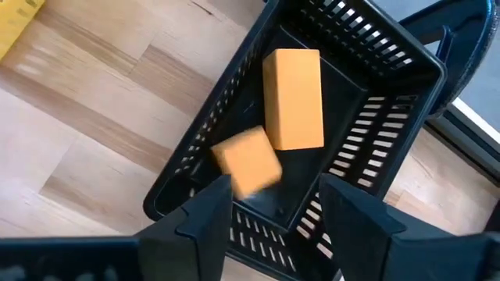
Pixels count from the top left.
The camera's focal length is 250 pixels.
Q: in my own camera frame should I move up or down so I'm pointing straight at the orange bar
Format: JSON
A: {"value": "up"}
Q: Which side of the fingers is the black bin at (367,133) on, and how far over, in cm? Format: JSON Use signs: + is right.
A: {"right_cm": 6.8}
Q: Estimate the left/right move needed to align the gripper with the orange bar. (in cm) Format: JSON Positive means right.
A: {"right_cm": 1.3}
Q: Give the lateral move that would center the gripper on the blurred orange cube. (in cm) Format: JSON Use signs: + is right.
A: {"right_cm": -1.4}
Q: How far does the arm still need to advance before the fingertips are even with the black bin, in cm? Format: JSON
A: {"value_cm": 7.1}
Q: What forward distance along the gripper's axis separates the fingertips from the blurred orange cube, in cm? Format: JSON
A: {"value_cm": 4.3}
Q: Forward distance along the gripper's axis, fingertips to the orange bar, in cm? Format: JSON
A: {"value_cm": 5.7}
